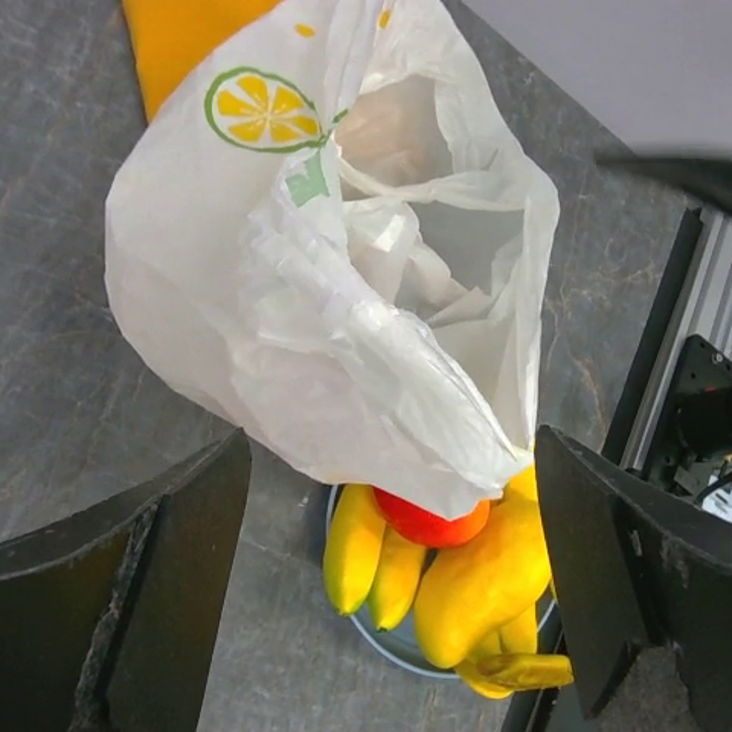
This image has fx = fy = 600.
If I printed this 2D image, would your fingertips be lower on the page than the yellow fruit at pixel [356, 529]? no
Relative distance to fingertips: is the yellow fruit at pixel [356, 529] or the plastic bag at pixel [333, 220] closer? the plastic bag
